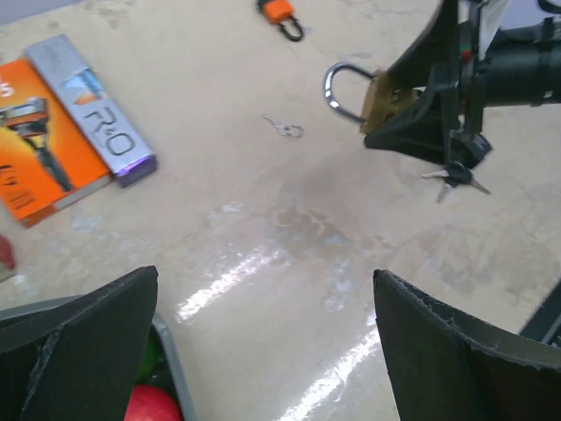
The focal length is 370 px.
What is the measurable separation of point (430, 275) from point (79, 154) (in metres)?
0.440

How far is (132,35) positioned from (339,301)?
44.0 cm

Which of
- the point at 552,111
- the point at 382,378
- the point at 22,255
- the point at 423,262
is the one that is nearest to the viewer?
the point at 22,255

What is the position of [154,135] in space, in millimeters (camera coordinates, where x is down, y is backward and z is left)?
(-91, -455, 154)

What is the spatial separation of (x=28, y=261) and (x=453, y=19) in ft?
1.475

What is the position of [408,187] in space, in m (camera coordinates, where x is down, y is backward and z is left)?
(-0.032, -0.514, -0.177)

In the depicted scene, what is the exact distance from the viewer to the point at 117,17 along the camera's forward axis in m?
0.507

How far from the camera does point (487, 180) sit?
21.76 inches

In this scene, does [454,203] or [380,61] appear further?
[380,61]

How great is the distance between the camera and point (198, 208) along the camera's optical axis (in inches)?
17.07

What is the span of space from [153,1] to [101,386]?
0.569 metres

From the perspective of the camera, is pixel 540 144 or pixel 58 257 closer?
pixel 58 257

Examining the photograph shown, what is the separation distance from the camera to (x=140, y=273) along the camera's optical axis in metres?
0.130

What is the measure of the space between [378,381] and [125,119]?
0.403 metres

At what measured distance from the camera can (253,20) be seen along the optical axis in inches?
22.11

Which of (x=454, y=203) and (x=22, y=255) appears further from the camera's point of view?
(x=454, y=203)

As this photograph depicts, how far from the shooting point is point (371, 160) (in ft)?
1.693

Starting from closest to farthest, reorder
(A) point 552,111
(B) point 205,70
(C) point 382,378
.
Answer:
(C) point 382,378
(B) point 205,70
(A) point 552,111

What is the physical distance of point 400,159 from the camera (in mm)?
528

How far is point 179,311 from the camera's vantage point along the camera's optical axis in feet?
1.269

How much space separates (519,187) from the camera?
563mm

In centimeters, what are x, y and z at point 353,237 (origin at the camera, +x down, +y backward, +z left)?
(3.4, -46.6, -9.2)

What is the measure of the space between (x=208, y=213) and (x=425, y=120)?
0.837 feet
